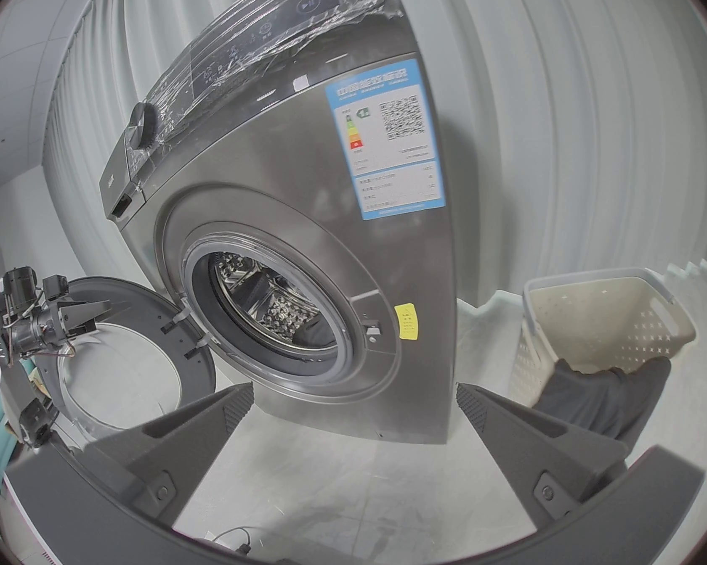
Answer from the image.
- What's the length of the vector from the surface at (203, 291) to the surface at (397, 217)?
- Around 0.392 m.
- How much distance separates the camera from the surface at (314, 398)?
- Around 0.452 m.
- For this image, determine the depth of the surface at (222, 186).
- Around 0.201 m.
- Depth estimate for the surface at (203, 291), please.
- Around 0.374 m.
- From the camera, how far is the surface at (300, 286)?
- Around 0.254 m.
- From where this photo was taken, how far away is the surface at (307, 424)?
- Around 0.608 m.
